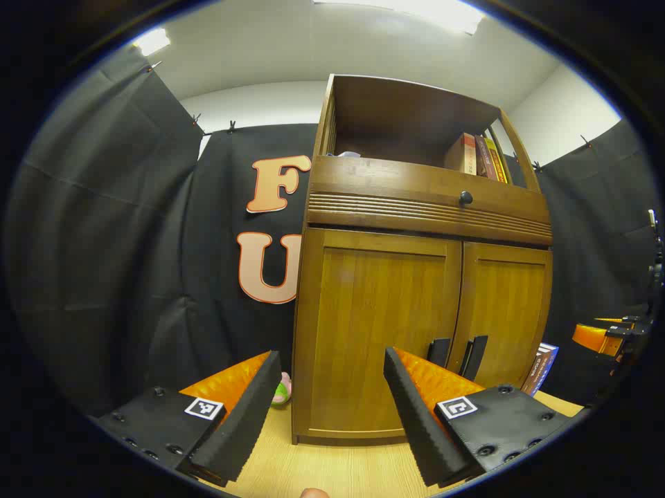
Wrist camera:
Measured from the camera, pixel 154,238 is 63.1 cm away.
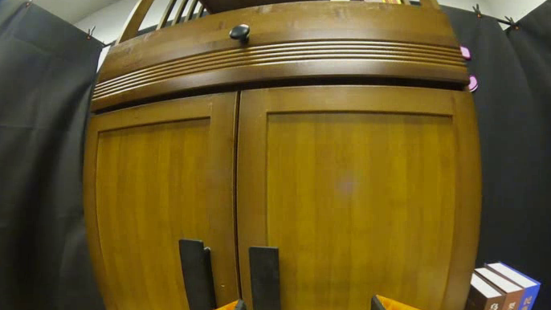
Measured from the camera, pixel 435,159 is 20.6 cm away.
